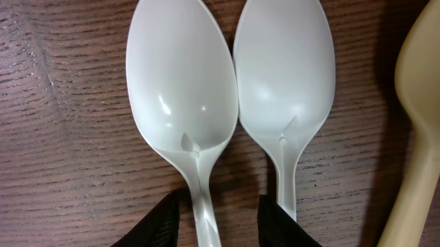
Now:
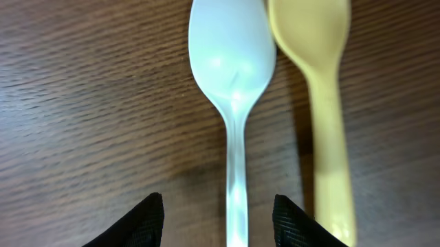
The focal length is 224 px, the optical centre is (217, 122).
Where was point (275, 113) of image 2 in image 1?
[360, 158]
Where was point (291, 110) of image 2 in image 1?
[376, 157]
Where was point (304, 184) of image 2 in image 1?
[365, 228]
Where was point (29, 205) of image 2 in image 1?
[79, 220]
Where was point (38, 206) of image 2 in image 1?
[89, 222]
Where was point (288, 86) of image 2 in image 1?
[382, 133]
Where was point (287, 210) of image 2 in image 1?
on the gripper
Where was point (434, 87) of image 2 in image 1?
out of view
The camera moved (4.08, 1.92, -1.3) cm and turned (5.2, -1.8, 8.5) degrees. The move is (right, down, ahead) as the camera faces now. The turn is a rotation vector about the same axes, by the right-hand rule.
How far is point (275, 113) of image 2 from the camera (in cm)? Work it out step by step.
Same point in image 1: (360, 158)
Lens distortion: small
Without the rotation = (360, 158) rotated by (-5.2, 1.8, -8.5) degrees = (378, 157)
Shift in x = 378 - 275 = 103 px
Pixels from centre = 378 - 217 = 161 px
Depth = (focal length * move right - pixels from centre * move ahead) / shift = (224 * 4.08 - 161 * (-1.3)) / 103 = (913.92 - (-209.3)) / 103 = 1123.22 / 103 = 10.9 cm
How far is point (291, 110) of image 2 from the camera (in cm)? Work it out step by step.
Same point in image 1: (376, 157)
Lens distortion: small
Without the rotation = (376, 157) rotated by (-5.2, 1.8, -8.5) degrees = (394, 154)
Shift in x = 394 - 291 = 103 px
Pixels from centre = 394 - 217 = 177 px
Depth = (focal length * move right - pixels from centre * move ahead) / shift = (224 * 4.08 - 177 * (-1.3)) / 103 = (913.92 - (-230.1)) / 103 = 1144.02 / 103 = 11.1 cm
